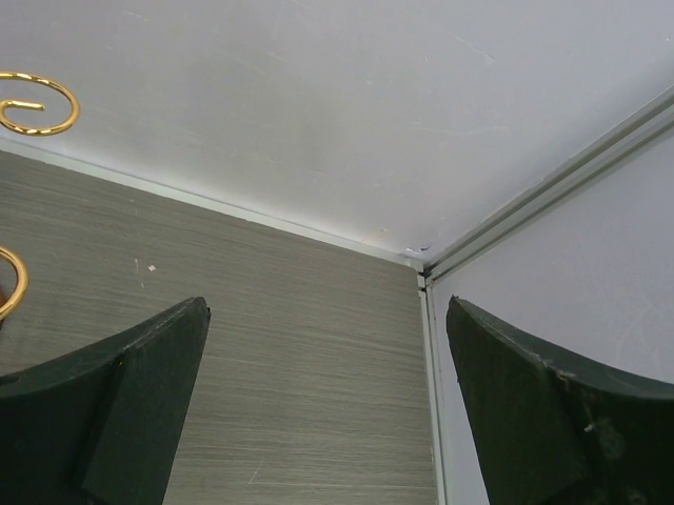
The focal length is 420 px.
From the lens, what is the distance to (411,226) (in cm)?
63.8

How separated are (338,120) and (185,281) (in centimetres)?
26.4

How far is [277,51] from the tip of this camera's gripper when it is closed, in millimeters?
333

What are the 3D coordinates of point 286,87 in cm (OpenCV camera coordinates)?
(-4.6, -17.8, 43.3)

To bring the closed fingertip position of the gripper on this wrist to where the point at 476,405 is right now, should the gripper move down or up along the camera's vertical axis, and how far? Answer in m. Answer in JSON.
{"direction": "down", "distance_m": 0.025}

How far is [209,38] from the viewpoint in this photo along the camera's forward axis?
0.389 m

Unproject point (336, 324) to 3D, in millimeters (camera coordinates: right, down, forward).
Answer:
(7, 92, 569)

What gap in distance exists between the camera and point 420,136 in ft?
1.584

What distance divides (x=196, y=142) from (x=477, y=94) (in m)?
0.327

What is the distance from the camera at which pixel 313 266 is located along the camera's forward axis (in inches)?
23.48

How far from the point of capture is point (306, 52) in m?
0.398

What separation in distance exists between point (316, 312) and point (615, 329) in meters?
0.346

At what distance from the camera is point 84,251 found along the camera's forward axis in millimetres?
466

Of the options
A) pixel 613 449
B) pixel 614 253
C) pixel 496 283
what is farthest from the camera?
pixel 496 283

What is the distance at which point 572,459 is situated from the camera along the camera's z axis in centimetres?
7.2

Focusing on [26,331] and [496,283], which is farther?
[496,283]

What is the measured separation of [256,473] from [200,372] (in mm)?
124

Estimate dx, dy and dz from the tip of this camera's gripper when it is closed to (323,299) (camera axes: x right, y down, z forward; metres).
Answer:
(-0.008, 0.041, 0.430)

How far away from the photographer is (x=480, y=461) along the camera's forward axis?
0.384 ft

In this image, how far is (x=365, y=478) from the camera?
48.8 centimetres

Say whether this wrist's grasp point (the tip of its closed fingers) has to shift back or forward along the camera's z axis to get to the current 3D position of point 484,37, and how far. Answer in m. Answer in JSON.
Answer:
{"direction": "forward", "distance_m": 0.231}

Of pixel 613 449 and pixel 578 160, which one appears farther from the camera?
pixel 578 160

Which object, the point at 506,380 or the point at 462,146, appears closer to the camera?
the point at 506,380

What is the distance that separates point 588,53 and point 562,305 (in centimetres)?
27.5

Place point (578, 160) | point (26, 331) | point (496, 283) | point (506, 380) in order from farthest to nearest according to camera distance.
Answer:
point (496, 283) > point (578, 160) > point (26, 331) > point (506, 380)

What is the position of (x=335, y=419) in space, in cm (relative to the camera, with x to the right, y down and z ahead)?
(0.5, 19.9, 50.6)

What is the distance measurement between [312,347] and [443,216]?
10.72 inches
